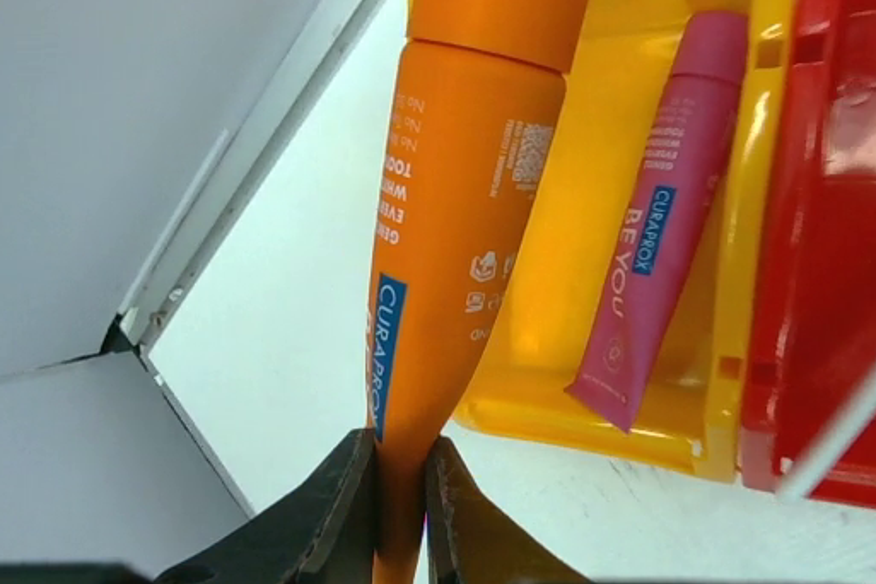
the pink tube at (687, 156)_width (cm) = 2.7
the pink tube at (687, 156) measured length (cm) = 14.6
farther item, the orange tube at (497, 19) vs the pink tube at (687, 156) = pink tube
